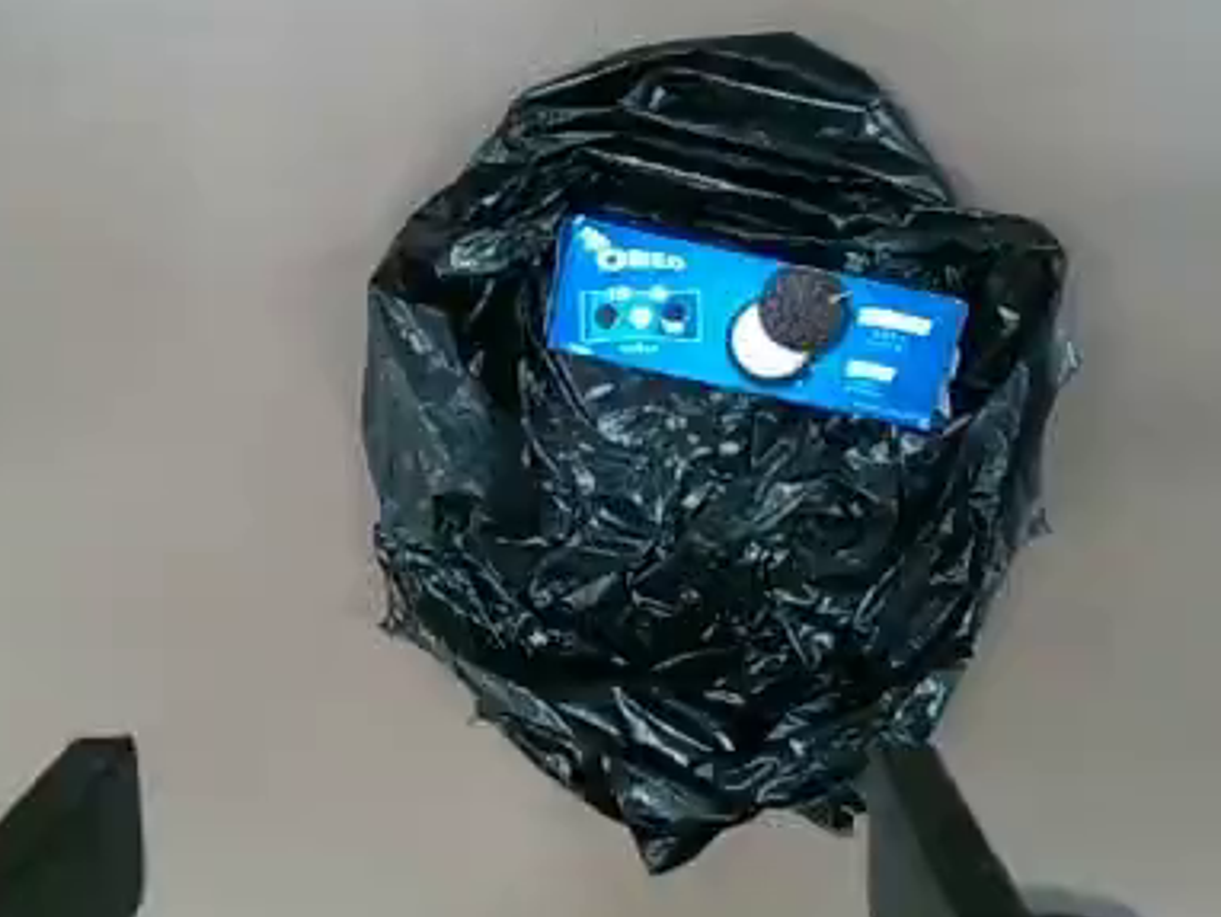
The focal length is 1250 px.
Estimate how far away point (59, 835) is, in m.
0.119
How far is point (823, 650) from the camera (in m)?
0.626
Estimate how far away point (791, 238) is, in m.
0.548
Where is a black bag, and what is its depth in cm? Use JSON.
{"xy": [704, 595], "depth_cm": 63.4}
